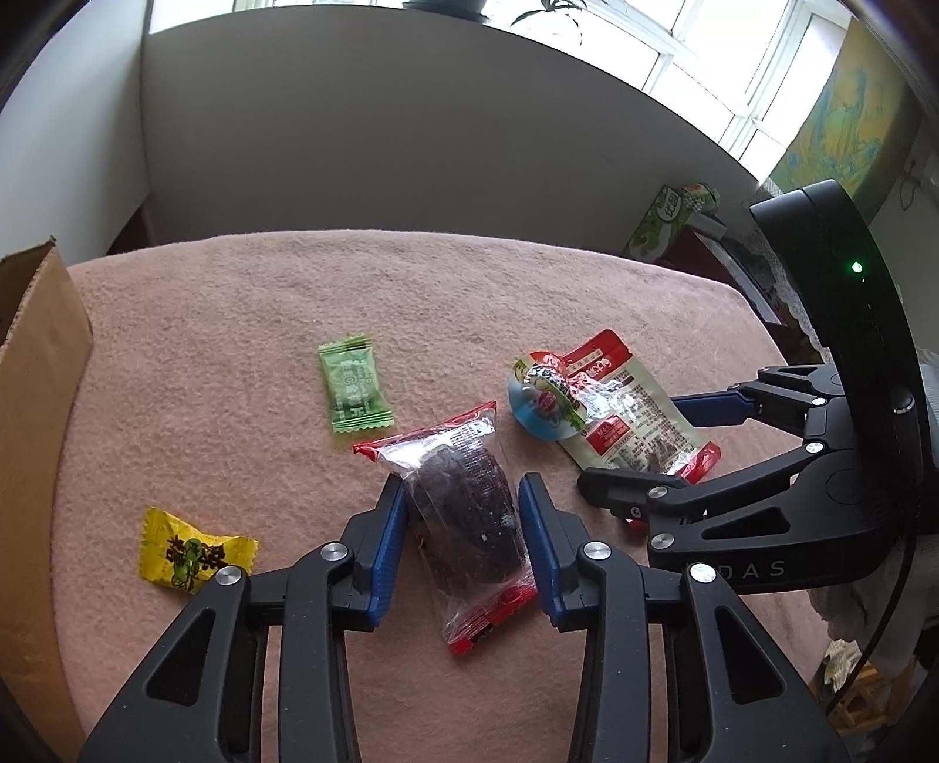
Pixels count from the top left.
- To tow the yellow candy at 181,557 toward the nearer side edge of the picture, do you pull it left?
- yes
- Is the horizontal gap from the pink cloth at 200,414 to the right edge bigger than half the image width?
- yes
- With a dark bar growing down from the image's top, would the yellow candy at 181,557 stay uncovered longer than the green candy at 357,398?
- yes
- If the arm on the image's left takes whichever of the two is further left, which does it take, the green candy at 357,398 or the yellow candy at 181,557?
- the yellow candy
